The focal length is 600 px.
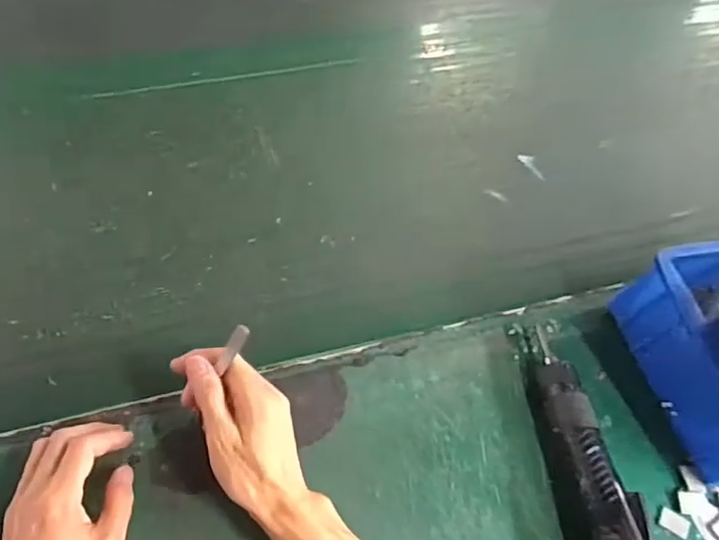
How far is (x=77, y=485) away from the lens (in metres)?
0.346

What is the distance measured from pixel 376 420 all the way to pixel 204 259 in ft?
0.730

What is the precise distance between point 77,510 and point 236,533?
12.5 cm

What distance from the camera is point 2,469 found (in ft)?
1.257

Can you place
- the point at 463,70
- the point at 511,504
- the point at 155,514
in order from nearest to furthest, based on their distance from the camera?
1. the point at 155,514
2. the point at 511,504
3. the point at 463,70

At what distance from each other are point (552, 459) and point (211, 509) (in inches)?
11.21

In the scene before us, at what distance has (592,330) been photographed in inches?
24.41

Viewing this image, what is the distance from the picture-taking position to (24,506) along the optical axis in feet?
1.097

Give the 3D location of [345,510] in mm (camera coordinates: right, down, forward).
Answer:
(-13, 190, 454)

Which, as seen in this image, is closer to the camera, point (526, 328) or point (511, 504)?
point (511, 504)

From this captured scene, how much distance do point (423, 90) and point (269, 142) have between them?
0.786 ft

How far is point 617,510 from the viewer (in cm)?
47.9

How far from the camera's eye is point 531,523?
19.44 inches

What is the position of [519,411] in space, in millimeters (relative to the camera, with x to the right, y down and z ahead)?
(132, 128, 550)

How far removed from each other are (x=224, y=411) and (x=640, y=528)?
320 mm

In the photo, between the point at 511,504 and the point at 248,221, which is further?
the point at 248,221

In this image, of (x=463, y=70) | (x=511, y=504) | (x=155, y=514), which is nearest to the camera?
(x=155, y=514)

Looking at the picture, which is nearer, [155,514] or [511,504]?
[155,514]

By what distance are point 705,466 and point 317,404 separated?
331 mm

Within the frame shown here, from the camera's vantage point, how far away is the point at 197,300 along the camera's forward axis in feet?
1.770

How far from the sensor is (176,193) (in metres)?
0.588

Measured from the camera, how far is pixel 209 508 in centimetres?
41.7

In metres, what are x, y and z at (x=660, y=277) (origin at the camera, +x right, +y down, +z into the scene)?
(0.246, 0.013, 0.579)
